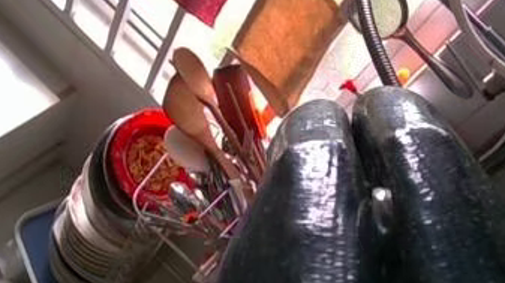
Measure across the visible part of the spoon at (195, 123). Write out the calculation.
Physical size ≈ 15.8 cm
Edge pixels: (168, 87), (236, 178)
Size in pixels = √((236 − 168)² + (178 − 87)²) = 114 px
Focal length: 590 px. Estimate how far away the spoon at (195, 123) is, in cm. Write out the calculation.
Depth = focal length × physical size ÷ size in pixels = 590 × 15.8 ÷ 114 = 81.8 cm
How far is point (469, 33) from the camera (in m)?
0.57
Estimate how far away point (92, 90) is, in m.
1.06
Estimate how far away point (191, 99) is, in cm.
81.4
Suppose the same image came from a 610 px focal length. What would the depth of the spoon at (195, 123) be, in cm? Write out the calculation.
Depth = focal length × physical size ÷ size in pixels = 610 × 15.8 ÷ 114 = 84.5 cm
